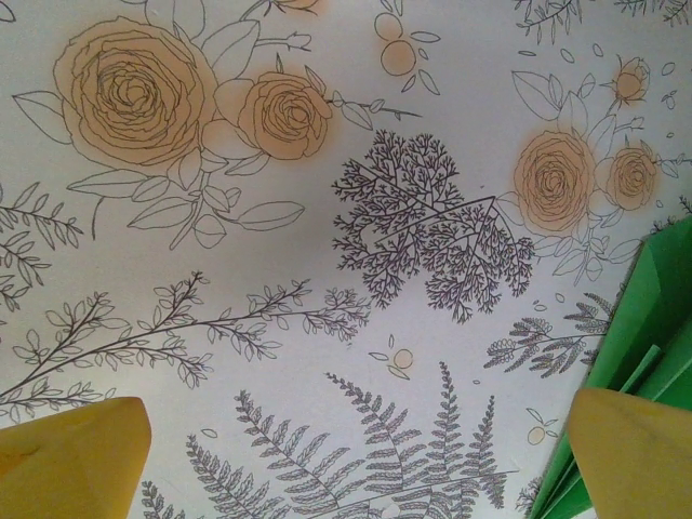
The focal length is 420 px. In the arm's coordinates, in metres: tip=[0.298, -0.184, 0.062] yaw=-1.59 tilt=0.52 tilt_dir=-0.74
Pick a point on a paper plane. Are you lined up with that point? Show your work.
Paper plane: at (654, 314)
Where the gripper would land: (306, 356)
Error right in the image ~ 0.154 m
Error up in the image ~ 0.003 m
Image right, in the arm's axes = (cos(yaw), sin(yaw)) = (cos(-1.59), sin(-1.59)) = (-0.019, -1.000)
Image up, in the arm's axes = (-sin(yaw), cos(yaw)) = (1.000, -0.019)
Move = error right * image right + error up * image up = 0.154 * (-0.019, -1.000) + 0.003 * (1.000, -0.019) = (0.000, -0.154) m
Goal = tip + move = (0.298, -0.184) + (0.000, -0.154) = (0.298, -0.338) m
Length of the move = sqrt(0.000**2 + (-0.154)**2) = 0.154 m
Lined up (within 0.02 m)? 0.154 >= 0.02, so no
